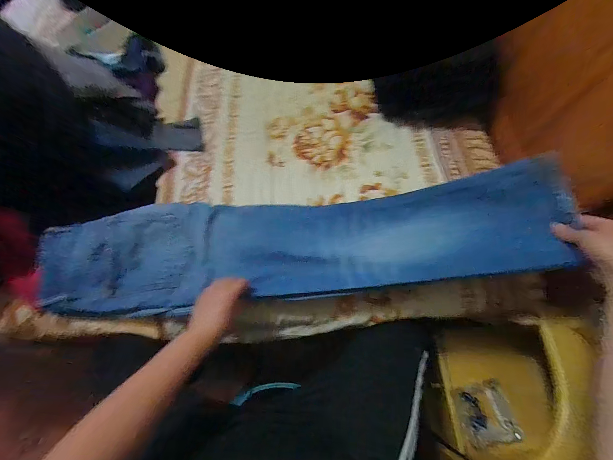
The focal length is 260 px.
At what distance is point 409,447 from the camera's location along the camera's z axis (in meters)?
0.40

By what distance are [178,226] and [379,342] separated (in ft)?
1.56

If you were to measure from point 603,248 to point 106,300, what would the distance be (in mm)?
790

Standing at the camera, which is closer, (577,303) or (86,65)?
(577,303)

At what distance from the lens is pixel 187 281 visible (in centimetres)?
50.2

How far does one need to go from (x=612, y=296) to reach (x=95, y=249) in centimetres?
79.8

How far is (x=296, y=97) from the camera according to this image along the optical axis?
2.362 feet

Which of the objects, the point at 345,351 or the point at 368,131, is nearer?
the point at 345,351

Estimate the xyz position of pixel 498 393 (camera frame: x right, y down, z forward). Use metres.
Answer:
(0.419, 0.357, 0.567)

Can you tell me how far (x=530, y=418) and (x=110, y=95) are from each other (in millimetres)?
1193

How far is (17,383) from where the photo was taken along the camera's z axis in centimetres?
56.3

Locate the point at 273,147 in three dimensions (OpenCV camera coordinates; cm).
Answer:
(-8.3, -20.9, 65.7)

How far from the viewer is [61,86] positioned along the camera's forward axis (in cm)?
54.7

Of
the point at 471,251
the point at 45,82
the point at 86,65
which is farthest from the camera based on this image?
the point at 86,65

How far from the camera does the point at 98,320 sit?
509mm

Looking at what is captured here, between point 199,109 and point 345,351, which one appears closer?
point 345,351

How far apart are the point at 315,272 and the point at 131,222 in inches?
15.01

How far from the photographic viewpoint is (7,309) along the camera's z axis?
0.52 m

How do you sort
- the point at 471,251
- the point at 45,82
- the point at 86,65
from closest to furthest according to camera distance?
the point at 471,251 < the point at 45,82 < the point at 86,65

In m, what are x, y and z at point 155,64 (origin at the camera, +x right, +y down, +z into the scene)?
(-0.449, -0.492, 0.771)

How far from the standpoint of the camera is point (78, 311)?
0.51 meters

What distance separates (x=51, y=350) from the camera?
1.866 feet

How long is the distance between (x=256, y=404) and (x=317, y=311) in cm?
18.6
